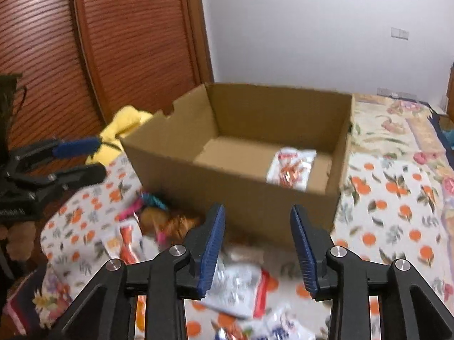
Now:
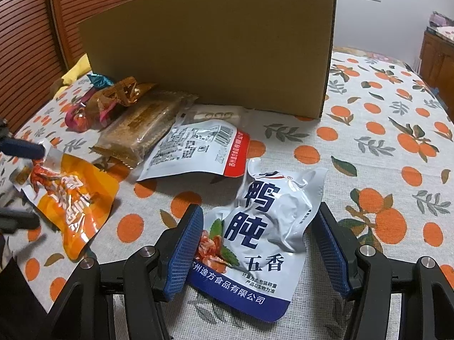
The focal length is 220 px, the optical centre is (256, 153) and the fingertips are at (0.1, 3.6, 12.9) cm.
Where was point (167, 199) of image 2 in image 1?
[215, 313]
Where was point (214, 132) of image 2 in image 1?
[247, 282]
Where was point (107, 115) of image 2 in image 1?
[164, 239]
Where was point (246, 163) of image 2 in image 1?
[266, 299]
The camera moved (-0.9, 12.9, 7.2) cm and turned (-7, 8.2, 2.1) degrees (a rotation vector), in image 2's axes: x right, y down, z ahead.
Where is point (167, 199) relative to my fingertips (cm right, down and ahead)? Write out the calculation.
In image 1: (215, 313)
Lens distortion: too large to triangulate
Estimated depth ≈ 13.7 cm
Right of the camera ≈ -6.0 cm
Down from the camera ≈ 3.1 cm
From the fingertips = (right, down, depth) - fingertips = (-6.0, 3.1, 13.7) - (0.1, 3.6, 12.9) = (-6.1, -0.5, 0.8) cm
Is that point where the fingertips would close? no
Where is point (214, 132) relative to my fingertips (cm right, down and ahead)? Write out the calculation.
In image 1: (247, 282)
Lens distortion: too large to triangulate
Estimated depth ≈ 15.6 cm
Right of the camera = (x - centre x) * depth / focal length = (214 - 256) * 15.6 / 220 = -3.0 cm
Down from the camera = (y - centre y) * depth / focal length = (132 - 153) * 15.6 / 220 = -1.5 cm
From the fingertips = (right, down, depth) - fingertips = (-3.0, -1.5, 15.6) - (0.1, 3.6, 12.9) = (-3.1, -5.1, 2.7) cm
Is that point where the fingertips would close? no
